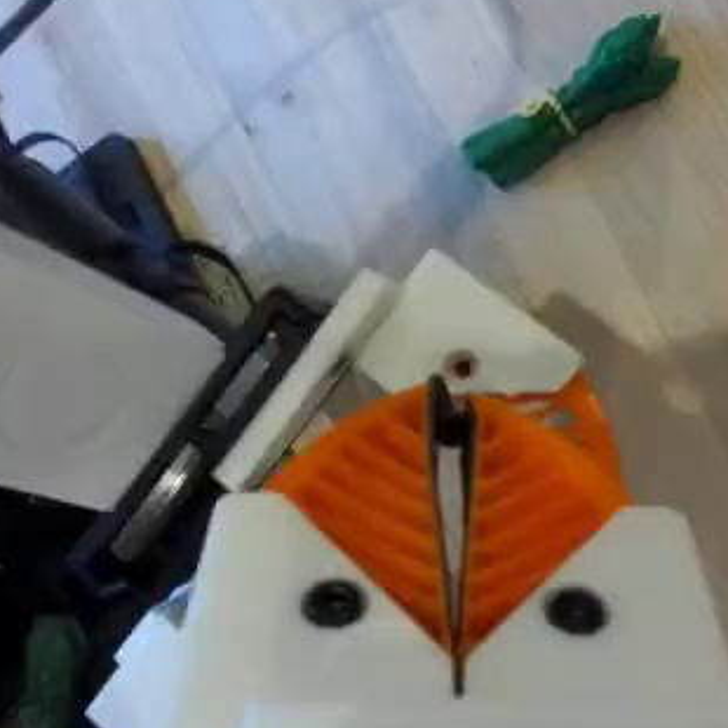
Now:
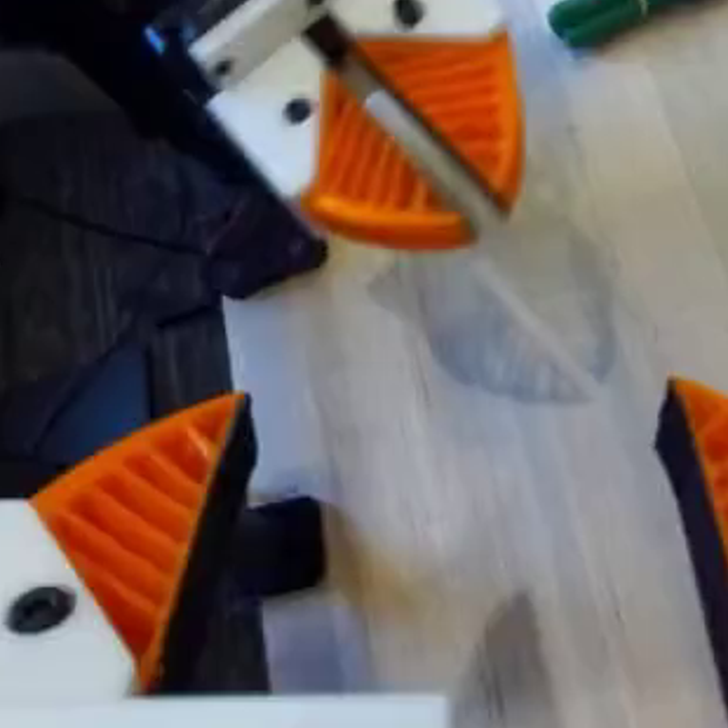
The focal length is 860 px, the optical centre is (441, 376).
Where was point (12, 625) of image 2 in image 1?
on the gripper
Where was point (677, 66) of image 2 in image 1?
[622, 191]
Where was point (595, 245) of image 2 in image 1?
hidden
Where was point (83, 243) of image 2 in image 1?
out of view
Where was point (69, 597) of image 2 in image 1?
on the gripper
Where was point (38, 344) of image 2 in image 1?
out of view
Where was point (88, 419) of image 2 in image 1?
hidden
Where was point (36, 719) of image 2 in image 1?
on the gripper
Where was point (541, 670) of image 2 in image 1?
out of view
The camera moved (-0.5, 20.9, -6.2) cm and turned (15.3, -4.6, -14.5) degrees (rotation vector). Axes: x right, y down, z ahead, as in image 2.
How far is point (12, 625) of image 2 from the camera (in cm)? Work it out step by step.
Same point in image 1: it moves with the camera, so can't triangulate
Depth by eye ≈ 11.8 cm
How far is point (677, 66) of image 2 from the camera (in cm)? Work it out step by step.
Same point in image 1: (622, 191)
Lens distortion: small
Without the rotation = (622, 191) rotated by (-15.3, 4.6, 14.5) degrees = (704, 480)
Parallax in y = 480 - 66 = 414 px
Pixels from centre = 480 - 376 = 104 px
Depth = (focal length * move down - pixels from centre * move ahead) / parallax = (860 * 20.9 - 104 * (-6.2)) / 414 = (17974 - (-644.8)) / 414 = 18618.8 / 414 = 45.0 cm
